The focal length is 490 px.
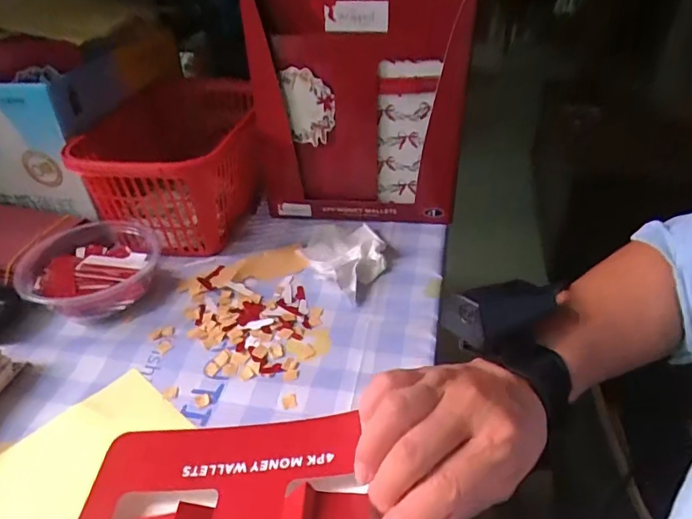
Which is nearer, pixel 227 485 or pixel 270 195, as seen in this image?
pixel 227 485

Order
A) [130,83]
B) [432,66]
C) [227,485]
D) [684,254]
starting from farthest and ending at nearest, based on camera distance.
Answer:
[130,83] → [432,66] → [684,254] → [227,485]

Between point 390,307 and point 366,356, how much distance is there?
0.060m

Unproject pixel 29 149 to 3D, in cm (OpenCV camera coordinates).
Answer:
(-30.6, -10.6, 47.8)

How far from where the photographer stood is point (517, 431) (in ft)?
0.829

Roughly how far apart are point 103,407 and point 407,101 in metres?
0.347

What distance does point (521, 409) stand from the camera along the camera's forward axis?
10.58 inches

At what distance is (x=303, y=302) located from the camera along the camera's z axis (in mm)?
436

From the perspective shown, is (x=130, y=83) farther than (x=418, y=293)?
Yes

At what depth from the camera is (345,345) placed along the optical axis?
39.1 centimetres

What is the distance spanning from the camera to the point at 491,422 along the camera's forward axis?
9.92 inches

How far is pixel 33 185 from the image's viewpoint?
50.8 centimetres

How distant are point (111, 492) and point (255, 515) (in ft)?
0.286

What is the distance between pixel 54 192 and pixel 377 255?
33.9cm

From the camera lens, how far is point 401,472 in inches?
9.62

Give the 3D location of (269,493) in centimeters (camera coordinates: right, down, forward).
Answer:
(-4.3, 13.2, 27.8)

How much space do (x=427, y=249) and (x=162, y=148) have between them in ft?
1.246

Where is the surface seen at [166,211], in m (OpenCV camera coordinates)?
(-0.164, -0.044, 0.453)

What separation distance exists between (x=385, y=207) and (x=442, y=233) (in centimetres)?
6.7

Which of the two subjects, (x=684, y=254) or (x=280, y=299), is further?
(x=280, y=299)

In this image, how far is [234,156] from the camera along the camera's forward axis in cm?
50.9

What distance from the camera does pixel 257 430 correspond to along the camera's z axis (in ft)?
1.021

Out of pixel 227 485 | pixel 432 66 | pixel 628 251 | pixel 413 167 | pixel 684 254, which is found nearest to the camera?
pixel 227 485
